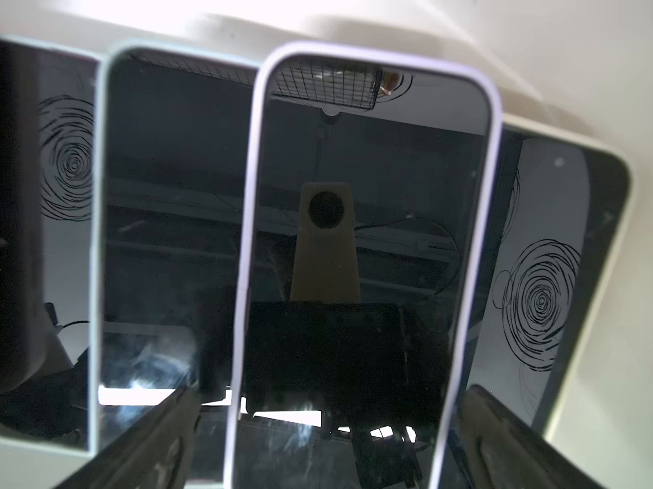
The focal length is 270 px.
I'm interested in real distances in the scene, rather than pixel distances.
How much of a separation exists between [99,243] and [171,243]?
2.3 cm

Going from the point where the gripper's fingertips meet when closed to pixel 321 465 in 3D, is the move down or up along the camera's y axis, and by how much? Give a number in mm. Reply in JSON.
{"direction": "down", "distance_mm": 20}

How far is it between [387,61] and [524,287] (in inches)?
3.81

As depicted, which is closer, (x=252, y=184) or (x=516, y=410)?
(x=252, y=184)

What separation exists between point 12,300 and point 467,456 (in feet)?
0.571

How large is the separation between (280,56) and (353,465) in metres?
0.123

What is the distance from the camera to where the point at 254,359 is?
8.9 cm

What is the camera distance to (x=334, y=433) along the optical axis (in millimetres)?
92

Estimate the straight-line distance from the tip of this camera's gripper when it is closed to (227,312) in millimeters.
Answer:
46

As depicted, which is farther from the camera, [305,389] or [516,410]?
[516,410]

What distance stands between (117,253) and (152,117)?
4.5 centimetres

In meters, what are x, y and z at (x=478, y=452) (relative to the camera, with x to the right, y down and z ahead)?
(0.049, 0.062, 0.088)

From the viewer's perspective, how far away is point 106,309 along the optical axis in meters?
0.096

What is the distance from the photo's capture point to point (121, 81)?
0.290 ft

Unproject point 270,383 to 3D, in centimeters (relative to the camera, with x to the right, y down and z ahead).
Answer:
(-1.8, 4.2, 9.0)

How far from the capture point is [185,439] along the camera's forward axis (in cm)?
8.7

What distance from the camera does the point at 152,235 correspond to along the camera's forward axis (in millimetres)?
95

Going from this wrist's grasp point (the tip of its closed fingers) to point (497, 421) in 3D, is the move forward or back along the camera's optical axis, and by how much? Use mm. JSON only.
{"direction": "back", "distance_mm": 19}

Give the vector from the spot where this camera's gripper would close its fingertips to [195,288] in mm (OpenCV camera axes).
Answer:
(-47, -36, 1)

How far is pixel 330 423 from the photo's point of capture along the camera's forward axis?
9.2 centimetres

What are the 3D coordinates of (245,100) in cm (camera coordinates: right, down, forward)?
(-2.7, -4.5, 9.2)

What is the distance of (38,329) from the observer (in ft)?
0.355

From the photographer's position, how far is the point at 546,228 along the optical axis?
0.355ft
